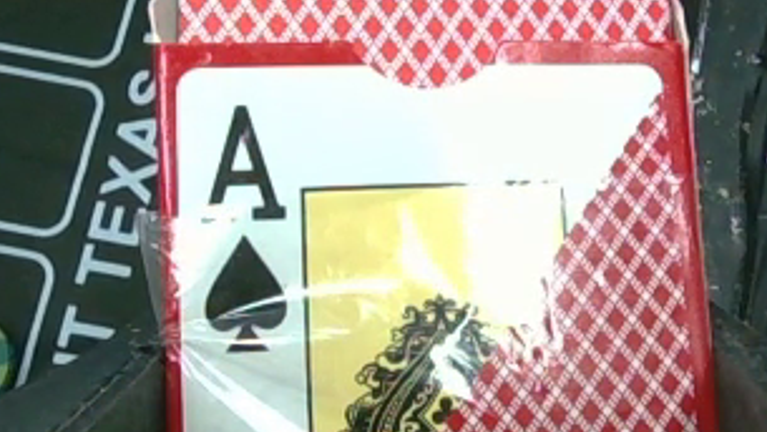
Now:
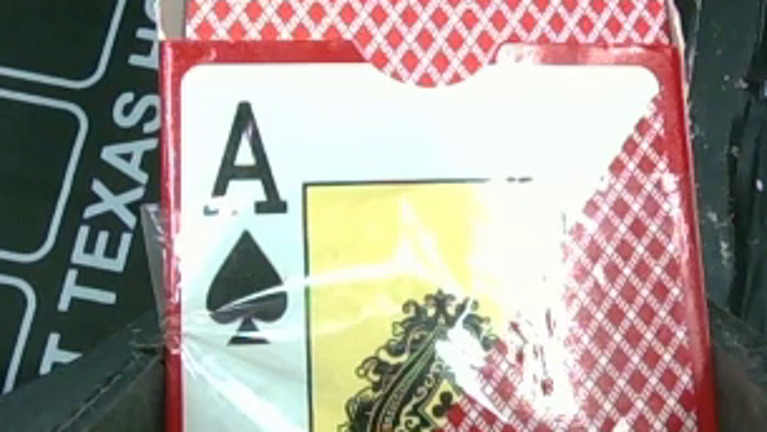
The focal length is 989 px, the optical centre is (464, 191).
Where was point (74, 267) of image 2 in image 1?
[90, 242]
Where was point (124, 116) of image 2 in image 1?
[139, 94]
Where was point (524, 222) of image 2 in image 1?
moved
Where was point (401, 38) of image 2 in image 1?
moved
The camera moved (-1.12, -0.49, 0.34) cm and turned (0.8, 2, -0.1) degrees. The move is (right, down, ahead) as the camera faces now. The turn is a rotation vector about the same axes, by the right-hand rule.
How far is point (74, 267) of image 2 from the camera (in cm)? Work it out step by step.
Match in image 1: (90, 242)
Lens distortion: small
Without the rotation = (90, 242) rotated by (-0.8, -2, 0.1) degrees = (50, 256)
Disparity in x = 50 - 74 = -24 px
Pixels from centre = 50 - 464 = -414 px
Depth = (focal length × move right - pixels from centre × move ahead) / disparity = (989 × (-1.12) - (-414) × 0.34) / (-24) = (-1107.68 - (-140.76)) / (-24) = -966.92 / (-24) = 40.3 cm
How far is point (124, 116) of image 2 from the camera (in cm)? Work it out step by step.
Match in image 1: (139, 94)
Lens distortion: small
Without the rotation = (139, 94) rotated by (-0.8, -2, 0.1) degrees = (101, 106)
Disparity in x = 101 - 124 = -23 px
Pixels from centre = 101 - 464 = -363 px
Depth = (focal length × move right - pixels from centre × move ahead) / disparity = (989 × (-1.12) - (-363) × 0.34) / (-23) = (-1107.68 - (-123.42)) / (-23) = -984.26 / (-23) = 42.8 cm
